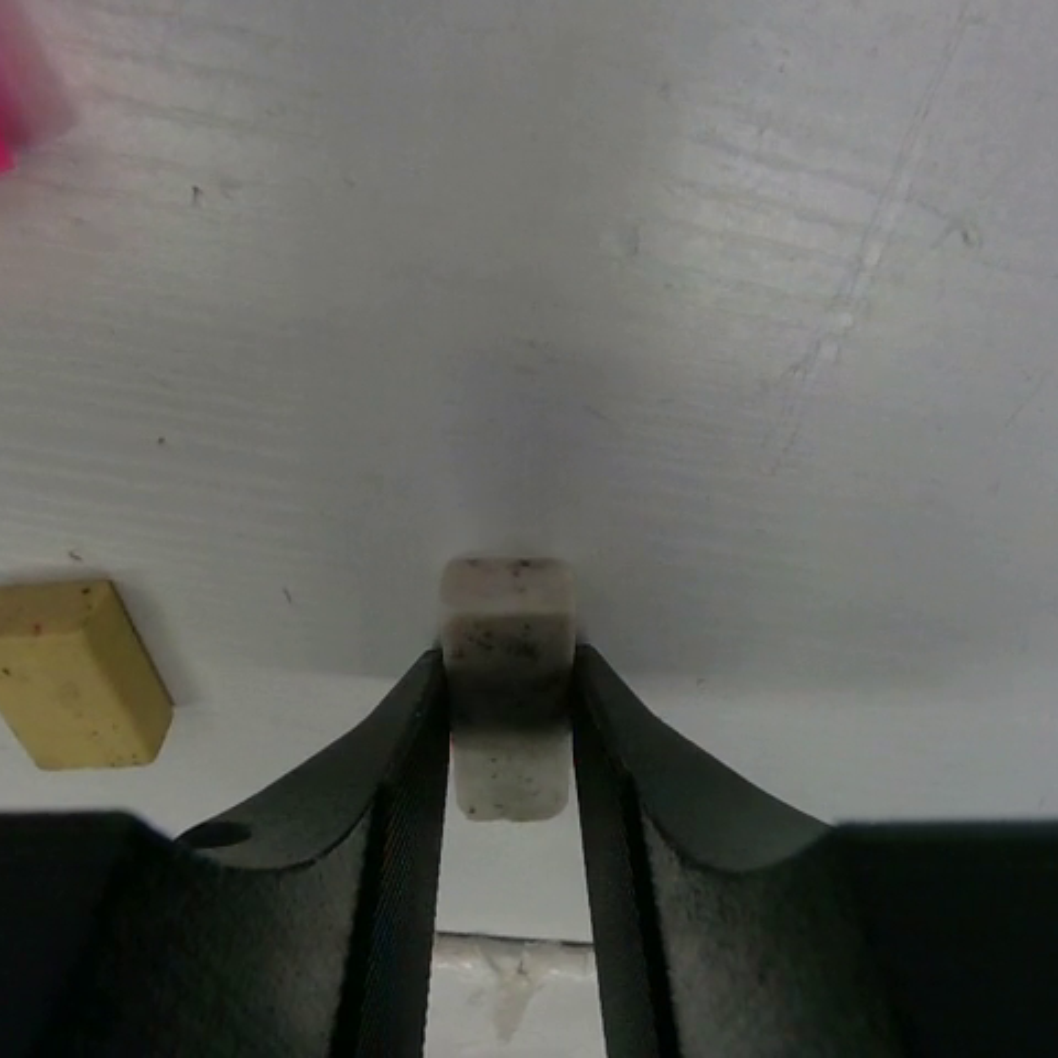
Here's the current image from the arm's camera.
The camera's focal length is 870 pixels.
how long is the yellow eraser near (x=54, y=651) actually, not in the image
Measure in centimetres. 3.5 cm
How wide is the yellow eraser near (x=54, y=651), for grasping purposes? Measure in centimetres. 2.4 cm
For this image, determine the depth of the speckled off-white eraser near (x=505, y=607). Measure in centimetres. 12.9 cm
